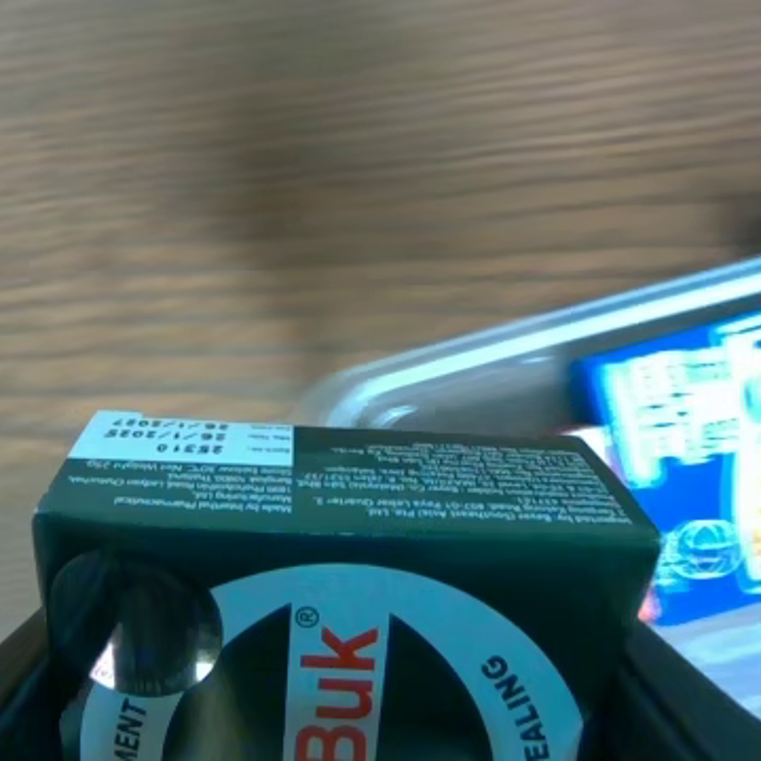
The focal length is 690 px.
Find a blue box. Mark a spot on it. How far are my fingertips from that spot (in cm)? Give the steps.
Where the fingertips would meet: at (297, 623), depth ≈ 9.5 cm
Blue box: at (696, 394), depth ≈ 24.3 cm
Ahead = object depth - fingertip depth = 24.3 - 9.5 = 14.8 cm
Right of the fingertips ≈ 14.0 cm
Down from the fingertips ≈ -2.9 cm
Straight-line distance = √(ahead² + right² + down²) = √(14.8² + 14.0² + (-2.9)²) = 20.6 cm
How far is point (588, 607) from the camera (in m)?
0.067
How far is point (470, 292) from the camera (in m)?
0.279
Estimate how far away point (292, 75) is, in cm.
28.2
